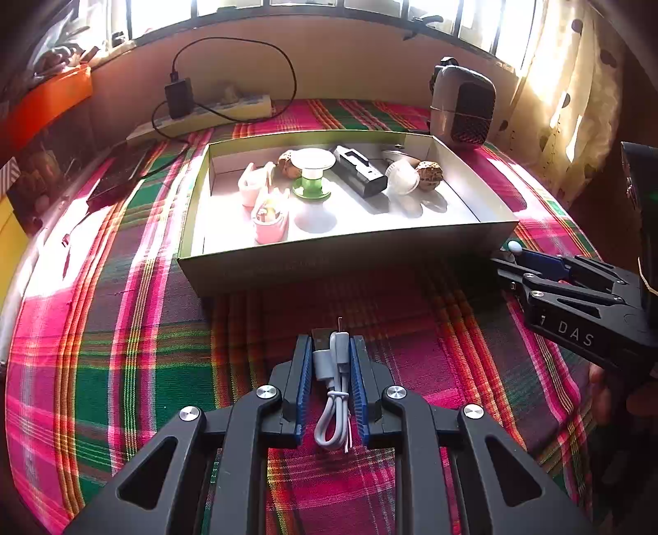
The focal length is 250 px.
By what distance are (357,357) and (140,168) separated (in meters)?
0.329

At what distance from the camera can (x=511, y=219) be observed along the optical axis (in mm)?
167

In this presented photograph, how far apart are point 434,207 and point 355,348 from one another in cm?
16.5

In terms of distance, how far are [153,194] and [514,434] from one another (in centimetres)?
35.8

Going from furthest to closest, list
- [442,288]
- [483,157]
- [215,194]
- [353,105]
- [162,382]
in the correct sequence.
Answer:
[353,105] → [483,157] → [215,194] → [442,288] → [162,382]

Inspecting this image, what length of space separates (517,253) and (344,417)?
160 mm

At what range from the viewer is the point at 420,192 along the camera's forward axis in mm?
224

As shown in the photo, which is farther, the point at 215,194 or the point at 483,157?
the point at 483,157

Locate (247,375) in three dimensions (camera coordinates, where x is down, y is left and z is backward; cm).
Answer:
(4.9, 4.1, -11.8)

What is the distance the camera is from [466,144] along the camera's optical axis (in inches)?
12.07

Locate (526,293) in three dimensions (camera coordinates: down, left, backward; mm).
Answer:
(8, -108, -108)

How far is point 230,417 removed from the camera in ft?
0.210

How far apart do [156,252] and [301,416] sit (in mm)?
165

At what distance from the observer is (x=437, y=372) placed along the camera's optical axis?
12.5cm

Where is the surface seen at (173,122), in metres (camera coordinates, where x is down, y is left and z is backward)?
(-0.252, 0.250, -0.292)

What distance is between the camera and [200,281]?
0.129m

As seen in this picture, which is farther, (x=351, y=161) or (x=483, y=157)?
(x=483, y=157)

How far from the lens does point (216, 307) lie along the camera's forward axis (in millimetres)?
139

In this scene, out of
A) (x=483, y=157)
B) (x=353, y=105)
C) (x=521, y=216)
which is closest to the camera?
(x=521, y=216)

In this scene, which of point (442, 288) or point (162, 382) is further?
point (442, 288)

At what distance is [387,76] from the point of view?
0.408 metres

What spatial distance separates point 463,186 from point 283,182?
17.7 cm

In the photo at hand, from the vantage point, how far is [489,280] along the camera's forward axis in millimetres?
167
